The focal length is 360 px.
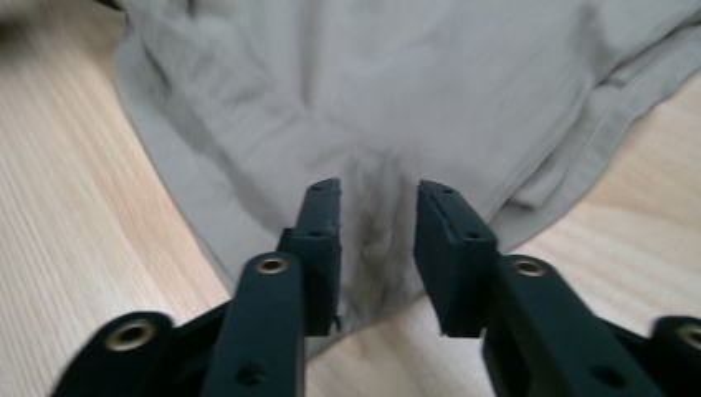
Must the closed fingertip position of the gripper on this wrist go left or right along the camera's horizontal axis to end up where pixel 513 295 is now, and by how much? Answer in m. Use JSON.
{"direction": "right", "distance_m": 0.021}

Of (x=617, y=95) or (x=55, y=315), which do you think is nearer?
(x=55, y=315)

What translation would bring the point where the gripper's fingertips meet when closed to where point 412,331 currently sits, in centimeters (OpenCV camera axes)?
(1.4, 4.0, 1.9)

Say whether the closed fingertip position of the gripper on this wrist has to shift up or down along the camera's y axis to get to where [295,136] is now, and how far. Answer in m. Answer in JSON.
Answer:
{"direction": "up", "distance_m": 0.041}

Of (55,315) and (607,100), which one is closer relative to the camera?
(55,315)

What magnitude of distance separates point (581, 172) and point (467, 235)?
0.12 m

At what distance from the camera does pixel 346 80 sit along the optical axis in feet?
0.67

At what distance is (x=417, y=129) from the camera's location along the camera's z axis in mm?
184

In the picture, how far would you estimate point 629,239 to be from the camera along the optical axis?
145 mm

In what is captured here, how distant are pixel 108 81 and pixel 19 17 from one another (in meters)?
0.12

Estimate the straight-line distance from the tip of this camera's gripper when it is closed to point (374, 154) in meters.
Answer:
0.07

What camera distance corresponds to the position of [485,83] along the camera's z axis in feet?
0.64

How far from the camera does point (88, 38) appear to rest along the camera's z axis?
24.2 centimetres

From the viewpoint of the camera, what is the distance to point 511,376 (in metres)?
0.07

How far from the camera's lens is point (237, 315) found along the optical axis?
6.0cm

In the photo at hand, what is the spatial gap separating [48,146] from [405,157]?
0.19m

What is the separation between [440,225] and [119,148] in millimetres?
179

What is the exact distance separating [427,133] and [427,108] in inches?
0.68

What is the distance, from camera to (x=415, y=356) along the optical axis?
0.13 metres

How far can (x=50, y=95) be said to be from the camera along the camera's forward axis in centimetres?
21.3

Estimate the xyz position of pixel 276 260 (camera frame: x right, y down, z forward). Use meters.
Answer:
(-0.015, 0.012, 0.074)

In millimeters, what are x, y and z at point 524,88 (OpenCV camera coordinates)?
(94, -59, 191)

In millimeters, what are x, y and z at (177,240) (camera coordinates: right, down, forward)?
(-75, 18, 156)

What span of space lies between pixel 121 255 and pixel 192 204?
3.6 centimetres
